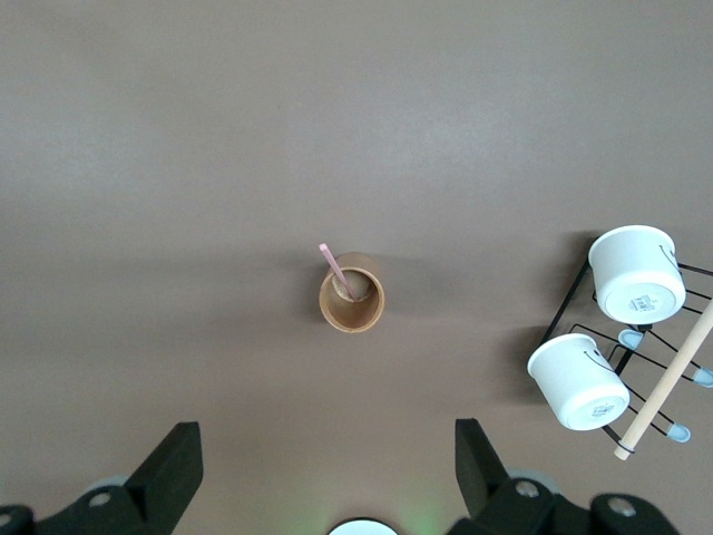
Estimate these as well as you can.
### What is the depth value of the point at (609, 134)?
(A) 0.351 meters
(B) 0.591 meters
(B)

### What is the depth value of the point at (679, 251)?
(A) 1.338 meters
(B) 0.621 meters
(B)

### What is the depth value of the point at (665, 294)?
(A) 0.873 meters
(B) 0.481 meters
(B)

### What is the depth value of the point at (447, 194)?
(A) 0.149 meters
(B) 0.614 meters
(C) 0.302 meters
(B)

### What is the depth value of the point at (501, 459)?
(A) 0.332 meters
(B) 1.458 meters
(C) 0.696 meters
(C)

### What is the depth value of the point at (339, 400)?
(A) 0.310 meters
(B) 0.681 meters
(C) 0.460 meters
(B)

